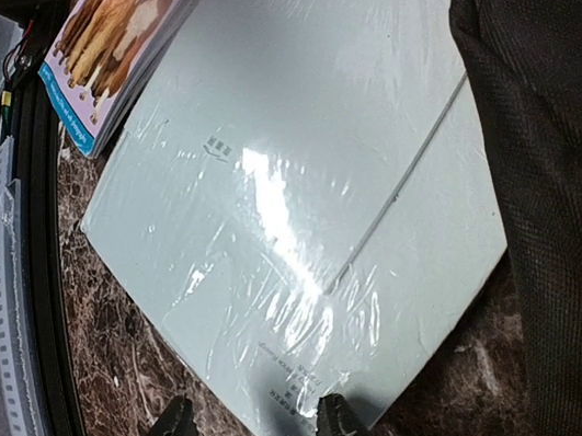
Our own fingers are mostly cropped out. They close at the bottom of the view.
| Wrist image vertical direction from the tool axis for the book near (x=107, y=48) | up |
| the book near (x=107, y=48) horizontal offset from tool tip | left 0.087m |
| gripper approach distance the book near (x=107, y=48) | 0.152m |
